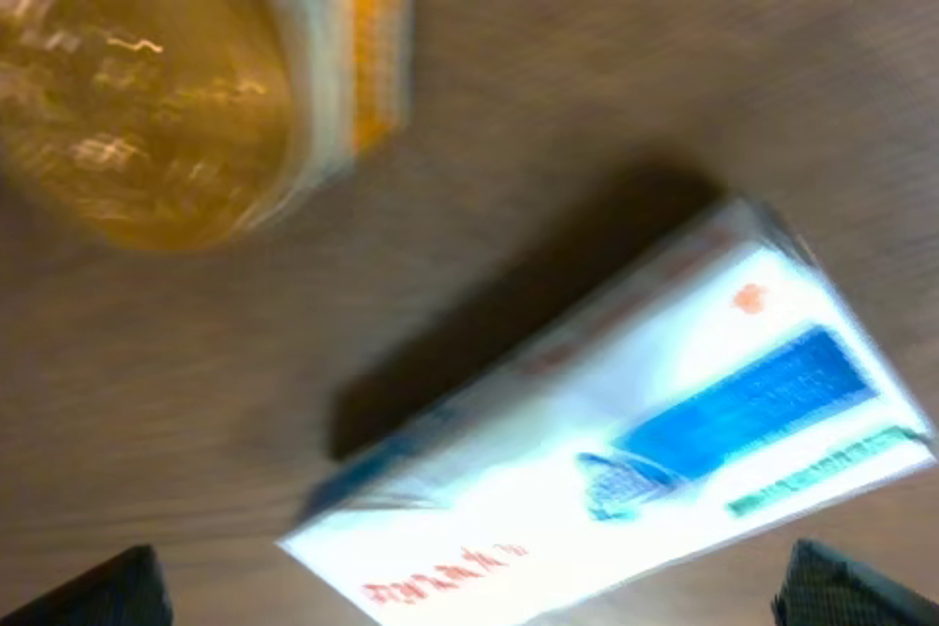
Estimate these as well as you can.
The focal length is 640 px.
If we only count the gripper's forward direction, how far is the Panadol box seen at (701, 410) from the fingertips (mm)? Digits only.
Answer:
17
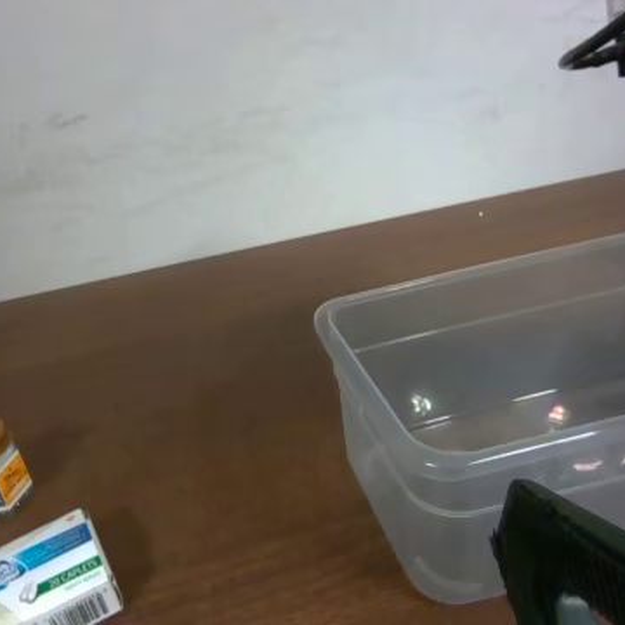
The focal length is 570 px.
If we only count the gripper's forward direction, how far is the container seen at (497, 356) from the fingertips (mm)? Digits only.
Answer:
219
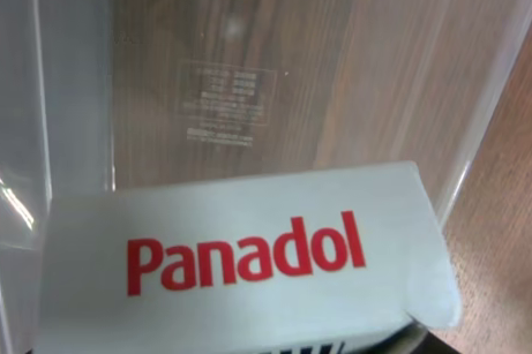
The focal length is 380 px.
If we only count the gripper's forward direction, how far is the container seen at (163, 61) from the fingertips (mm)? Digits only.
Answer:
116
